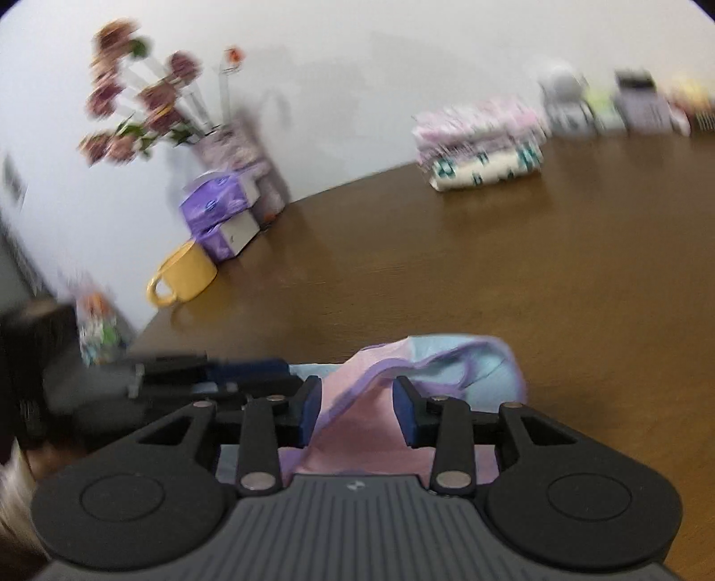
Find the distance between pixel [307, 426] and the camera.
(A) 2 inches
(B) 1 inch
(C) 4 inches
(C)
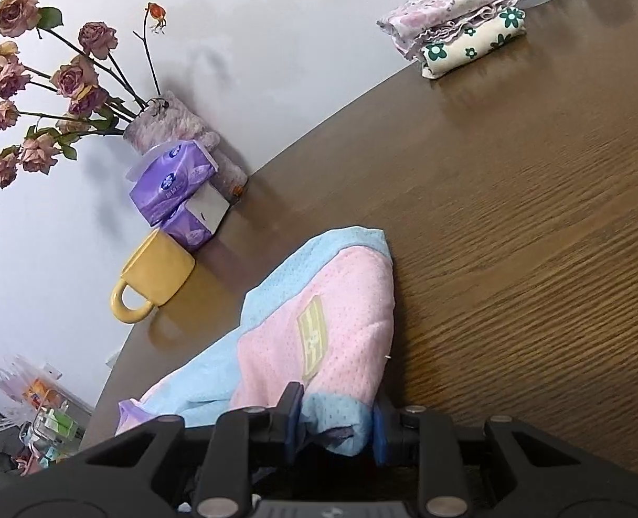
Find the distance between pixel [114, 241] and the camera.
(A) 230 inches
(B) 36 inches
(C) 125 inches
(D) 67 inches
(B)
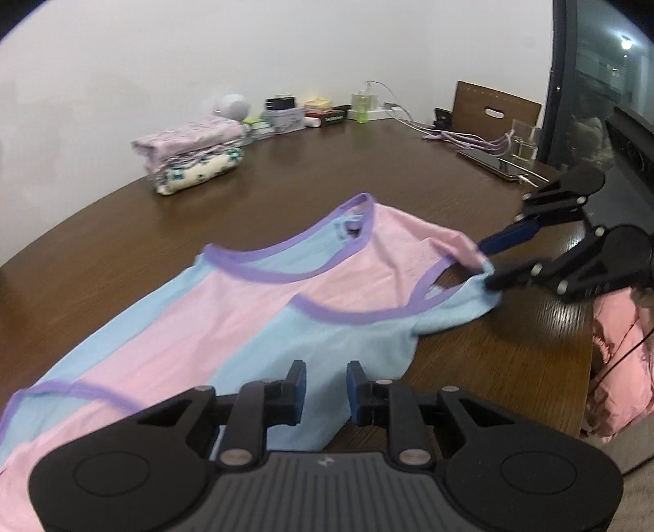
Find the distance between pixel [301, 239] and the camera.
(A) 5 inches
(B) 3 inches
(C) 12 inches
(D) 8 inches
(C)
